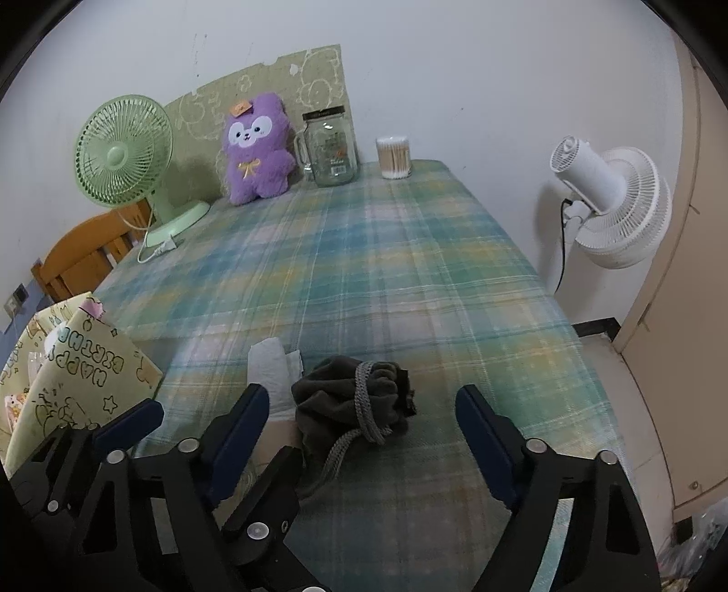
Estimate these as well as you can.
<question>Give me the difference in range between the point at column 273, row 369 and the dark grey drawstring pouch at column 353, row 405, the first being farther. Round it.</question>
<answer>Roughly 2 inches.</answer>
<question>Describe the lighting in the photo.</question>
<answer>Soft, slightly dim indoor light</answer>
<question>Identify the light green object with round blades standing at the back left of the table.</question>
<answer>It is an electric fan.</answer>
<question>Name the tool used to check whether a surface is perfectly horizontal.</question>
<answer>A spirit level</answer>
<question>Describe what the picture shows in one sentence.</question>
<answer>A black gripper reaches toward a dark drawstring pouch on a plaid-covered table, with fans, a purple plush toy, a glass jar and other items around it.</answer>
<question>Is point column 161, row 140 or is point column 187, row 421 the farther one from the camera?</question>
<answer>Point column 161, row 140.</answer>
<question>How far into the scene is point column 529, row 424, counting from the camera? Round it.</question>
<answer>Roughly 5 inches.</answer>
